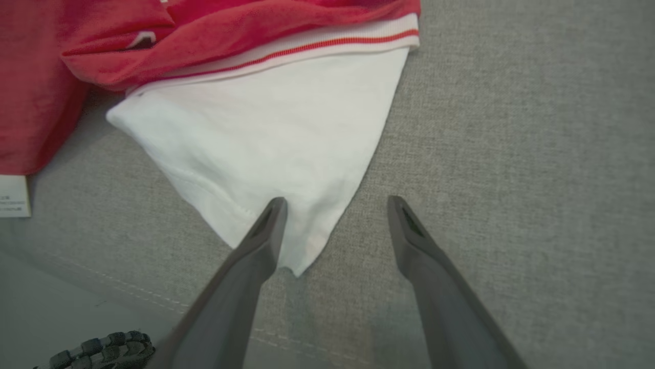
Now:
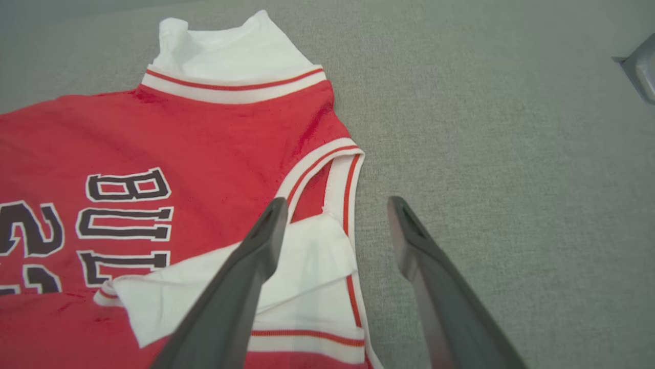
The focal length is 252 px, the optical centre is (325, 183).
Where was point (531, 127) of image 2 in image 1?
out of view
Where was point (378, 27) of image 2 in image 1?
out of view
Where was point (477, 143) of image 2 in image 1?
out of view
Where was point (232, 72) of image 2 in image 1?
out of view
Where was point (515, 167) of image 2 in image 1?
out of view
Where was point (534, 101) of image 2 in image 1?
out of view
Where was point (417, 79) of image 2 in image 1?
out of view
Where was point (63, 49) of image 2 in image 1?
out of view
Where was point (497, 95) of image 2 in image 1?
out of view
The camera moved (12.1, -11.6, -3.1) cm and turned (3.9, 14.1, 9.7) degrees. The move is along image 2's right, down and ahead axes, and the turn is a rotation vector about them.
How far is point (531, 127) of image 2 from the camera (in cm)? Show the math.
Match in image 1: out of view, so can't triangulate
Depth ≈ 20.4 cm
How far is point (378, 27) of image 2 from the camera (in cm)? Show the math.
Match in image 1: out of view, so can't triangulate
Depth ≈ 25.8 cm
